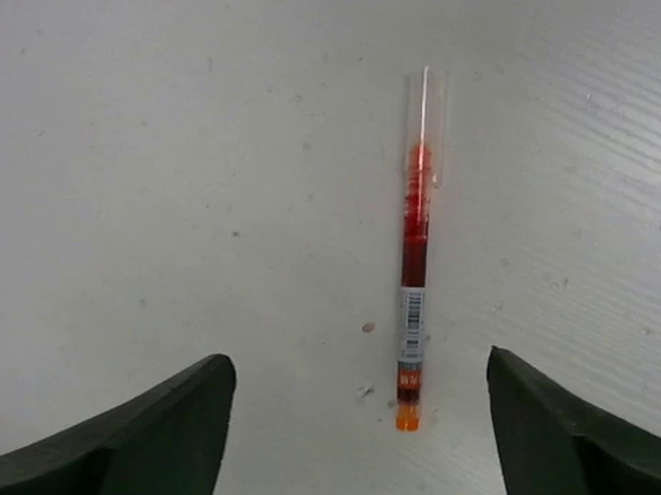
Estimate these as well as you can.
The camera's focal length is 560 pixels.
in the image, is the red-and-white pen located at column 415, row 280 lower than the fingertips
No.
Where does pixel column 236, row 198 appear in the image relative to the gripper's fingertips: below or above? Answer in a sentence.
In the image, pixel column 236, row 198 is above the gripper's fingertips.
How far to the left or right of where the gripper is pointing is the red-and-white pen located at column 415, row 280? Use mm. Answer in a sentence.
The TCP must translate sideways to align with the red-and-white pen located at column 415, row 280, by 20 millimetres to the right.
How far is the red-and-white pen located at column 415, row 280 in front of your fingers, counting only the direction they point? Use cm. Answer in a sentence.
Measured along the approach axis, the fingertips are short of the red-and-white pen located at column 415, row 280 by 6.3 centimetres.
